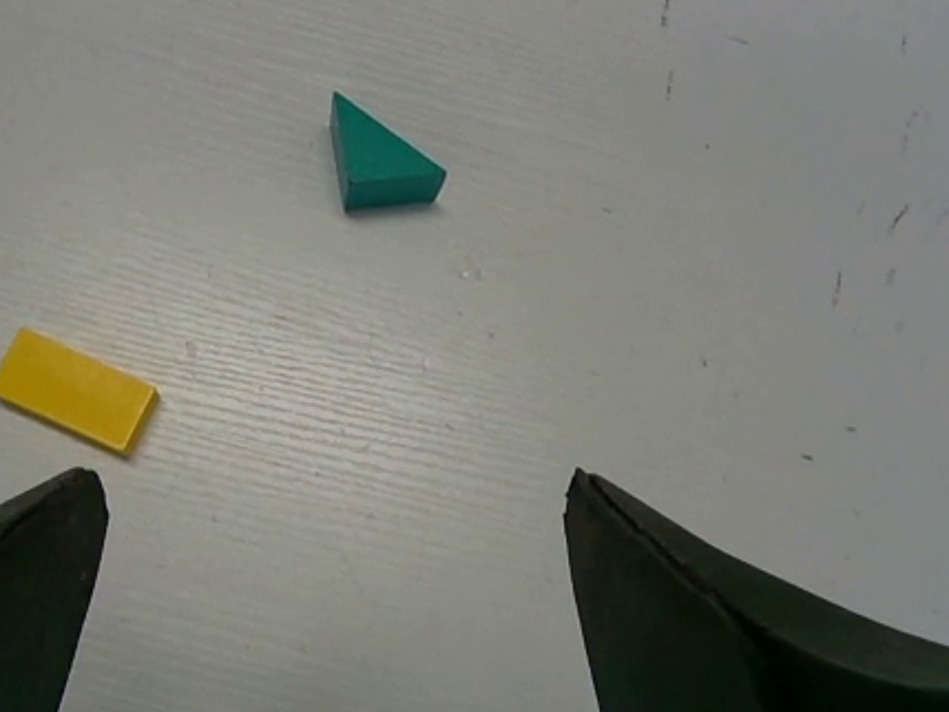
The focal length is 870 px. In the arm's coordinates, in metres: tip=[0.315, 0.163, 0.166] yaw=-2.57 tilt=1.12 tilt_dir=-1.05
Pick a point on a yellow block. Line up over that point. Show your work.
Yellow block: pixel (47, 379)
Where the gripper would land: (309, 549)
Offset right in the picture ≈ -0.088 m
Offset up in the picture ≈ 0.053 m
Picture right, in the arm's axes = (cos(yaw), sin(yaw)) = (cos(-2.57), sin(-2.57)) = (-0.841, -0.541)
Picture up, in the arm's axes = (-sin(yaw), cos(yaw)) = (0.541, -0.841)
Move = offset right × picture right + offset up × picture up = -0.088 × (-0.841, -0.541) + 0.053 × (0.541, -0.841) = (0.103, 0.003) m
New position = tip + move = (0.315, 0.163) + (0.103, 0.003) = (0.418, 0.166) m
Distance to move = √(0.103² + 0.003²) = 0.103 m
Lined up already (within 0.02 m)? 0.103 ≥ 0.02, so no
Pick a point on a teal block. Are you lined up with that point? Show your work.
Teal block: pixel (386, 173)
Where the gripper would land: (309, 549)
Offset right in the picture ≈ 0.023 m
Offset up in the picture ≈ 0.126 m
Picture right, in the arm's axes = (cos(yaw), sin(yaw)) = (cos(-2.57), sin(-2.57)) = (-0.841, -0.541)
Picture up, in the arm's axes = (-sin(yaw), cos(yaw)) = (0.541, -0.841)
Move = offset right × picture right + offset up × picture up = 0.023 × (-0.841, -0.541) + 0.126 × (0.541, -0.841) = (0.049, -0.118) m
New position = tip + move = (0.315, 0.163) + (0.049, -0.118) = (0.364, 0.045) m
Distance to move = √(0.049² + (-0.118)²) = 0.128 m
Lined up (within 0.02 m)? 0.128 ≥ 0.02, so no
